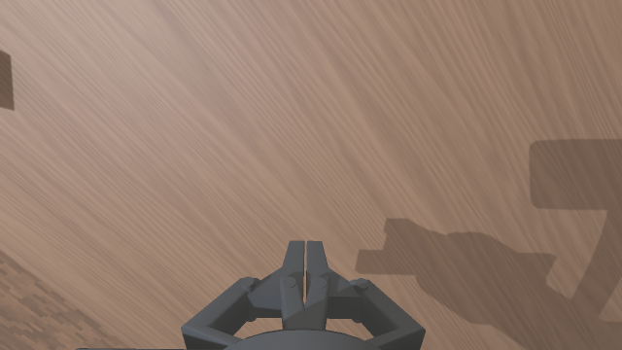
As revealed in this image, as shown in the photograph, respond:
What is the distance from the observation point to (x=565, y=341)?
0.261 meters

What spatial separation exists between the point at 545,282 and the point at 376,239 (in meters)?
0.154

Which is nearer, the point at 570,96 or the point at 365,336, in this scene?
the point at 570,96

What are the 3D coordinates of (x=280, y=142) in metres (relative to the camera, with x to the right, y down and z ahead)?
(-0.022, -0.024, 0.202)

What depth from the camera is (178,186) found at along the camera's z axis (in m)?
0.214

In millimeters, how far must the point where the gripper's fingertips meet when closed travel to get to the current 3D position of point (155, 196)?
151

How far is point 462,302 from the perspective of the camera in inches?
9.74

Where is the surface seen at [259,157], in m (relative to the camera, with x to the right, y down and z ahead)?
(-0.039, -0.013, 0.206)

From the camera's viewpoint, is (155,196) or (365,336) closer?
(155,196)

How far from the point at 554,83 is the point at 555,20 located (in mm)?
38

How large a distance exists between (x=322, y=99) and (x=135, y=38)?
0.419ft

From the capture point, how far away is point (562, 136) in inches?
7.78

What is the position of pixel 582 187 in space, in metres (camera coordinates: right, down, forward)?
(0.206, 0.009, 0.210)

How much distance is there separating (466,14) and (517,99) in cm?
6.8

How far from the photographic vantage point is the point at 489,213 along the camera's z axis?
0.716 ft

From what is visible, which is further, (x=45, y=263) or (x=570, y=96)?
(x=45, y=263)

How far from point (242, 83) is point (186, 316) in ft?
0.710

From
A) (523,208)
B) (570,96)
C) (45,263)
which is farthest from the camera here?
(45,263)

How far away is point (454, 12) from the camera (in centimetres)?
17.3

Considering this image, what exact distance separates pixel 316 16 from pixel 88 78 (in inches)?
6.26

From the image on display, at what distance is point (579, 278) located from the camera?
0.237m

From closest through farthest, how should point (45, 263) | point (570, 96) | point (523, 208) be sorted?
point (570, 96) < point (523, 208) < point (45, 263)

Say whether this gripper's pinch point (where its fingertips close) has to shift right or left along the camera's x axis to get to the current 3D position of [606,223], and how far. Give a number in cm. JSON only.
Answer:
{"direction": "right", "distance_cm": 23.7}

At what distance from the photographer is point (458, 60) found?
0.598ft

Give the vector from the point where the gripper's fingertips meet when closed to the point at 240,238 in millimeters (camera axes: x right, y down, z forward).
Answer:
(-56, 18, 102)

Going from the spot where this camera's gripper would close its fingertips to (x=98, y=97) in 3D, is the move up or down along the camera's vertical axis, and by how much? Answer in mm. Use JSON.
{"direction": "up", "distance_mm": 88}

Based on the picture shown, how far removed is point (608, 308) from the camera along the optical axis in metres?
0.247
